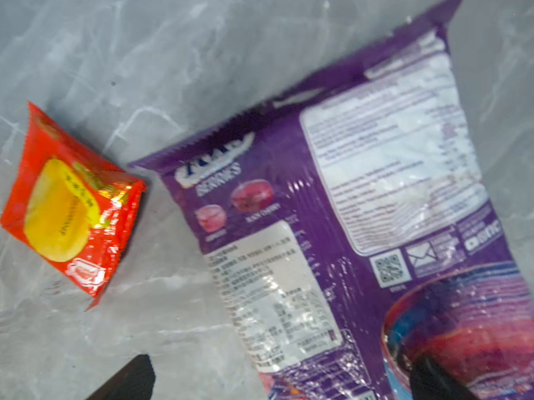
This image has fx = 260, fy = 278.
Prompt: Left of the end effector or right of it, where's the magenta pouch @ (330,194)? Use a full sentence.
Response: The magenta pouch @ (330,194) lies to the gripper's right.

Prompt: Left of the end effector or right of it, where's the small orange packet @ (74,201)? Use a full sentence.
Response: The small orange packet @ (74,201) lies to the gripper's left.

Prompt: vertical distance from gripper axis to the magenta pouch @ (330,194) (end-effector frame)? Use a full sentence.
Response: Viewed through the wrist-mounted camera, the magenta pouch @ (330,194) is displaced vertically from the gripper's boresight by 5.2 cm up.

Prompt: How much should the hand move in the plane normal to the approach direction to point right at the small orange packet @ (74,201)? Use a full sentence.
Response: The in-plane displacement from the gripper axis to the small orange packet @ (74,201) amounts to 12.8 cm left and 2.5 cm up.

